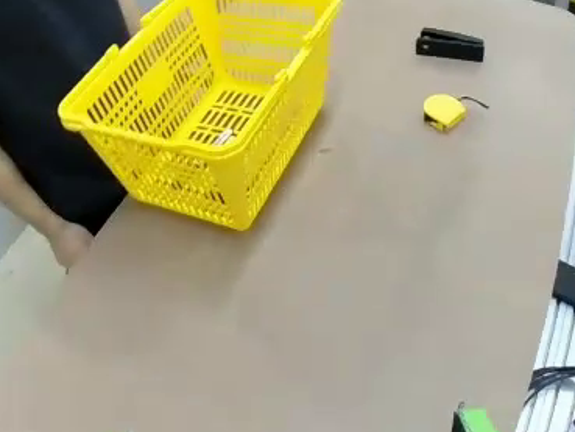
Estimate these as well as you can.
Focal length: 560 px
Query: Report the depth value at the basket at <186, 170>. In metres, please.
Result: 0.64m
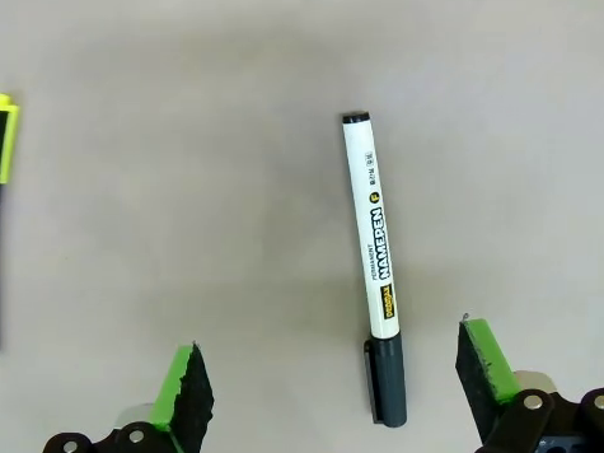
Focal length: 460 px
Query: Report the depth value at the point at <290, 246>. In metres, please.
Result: 0.18m
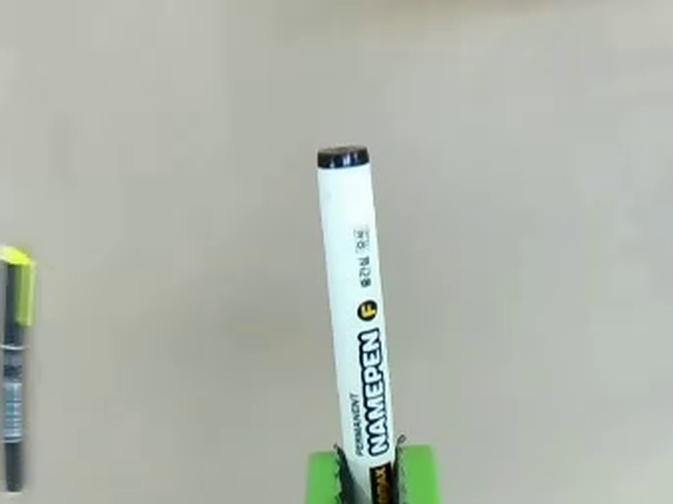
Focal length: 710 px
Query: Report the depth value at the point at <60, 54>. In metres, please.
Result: 0.31m
